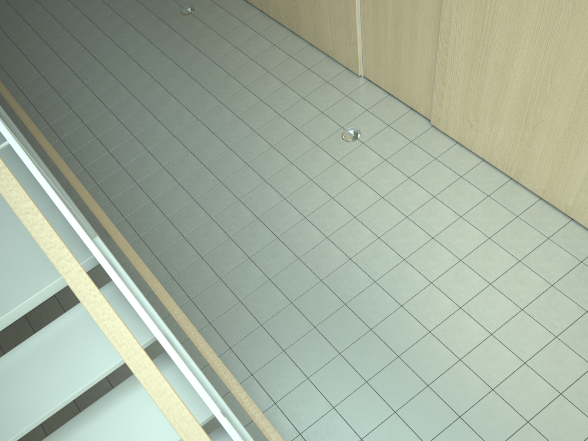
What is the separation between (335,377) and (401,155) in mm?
2344

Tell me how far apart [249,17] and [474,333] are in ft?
16.2

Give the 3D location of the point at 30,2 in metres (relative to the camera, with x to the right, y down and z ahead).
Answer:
(-3.69, -2.92, 8.21)

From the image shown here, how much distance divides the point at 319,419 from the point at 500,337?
4.96 feet

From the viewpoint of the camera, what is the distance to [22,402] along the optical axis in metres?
2.39

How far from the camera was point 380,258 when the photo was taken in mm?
4365

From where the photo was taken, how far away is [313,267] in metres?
4.42

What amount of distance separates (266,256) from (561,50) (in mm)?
2577

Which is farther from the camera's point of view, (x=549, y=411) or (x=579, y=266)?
(x=579, y=266)

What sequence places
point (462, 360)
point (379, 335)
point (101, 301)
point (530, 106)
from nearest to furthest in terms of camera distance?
point (101, 301)
point (462, 360)
point (379, 335)
point (530, 106)

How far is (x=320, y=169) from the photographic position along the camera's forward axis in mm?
5157

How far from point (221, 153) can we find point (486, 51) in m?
2.58

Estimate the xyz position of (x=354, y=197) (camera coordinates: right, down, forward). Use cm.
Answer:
(55, -19, 486)

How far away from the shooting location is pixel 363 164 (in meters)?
5.11

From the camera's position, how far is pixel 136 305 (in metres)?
1.57

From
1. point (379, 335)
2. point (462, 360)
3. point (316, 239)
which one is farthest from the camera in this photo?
point (316, 239)

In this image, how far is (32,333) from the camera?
445cm

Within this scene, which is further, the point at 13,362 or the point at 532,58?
the point at 532,58

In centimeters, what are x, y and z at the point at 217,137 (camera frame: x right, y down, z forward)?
(-80, -82, 571)

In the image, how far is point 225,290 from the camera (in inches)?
174

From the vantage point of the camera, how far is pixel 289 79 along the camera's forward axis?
6116 mm

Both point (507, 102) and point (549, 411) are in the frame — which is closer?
point (549, 411)

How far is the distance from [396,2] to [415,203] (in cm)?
166
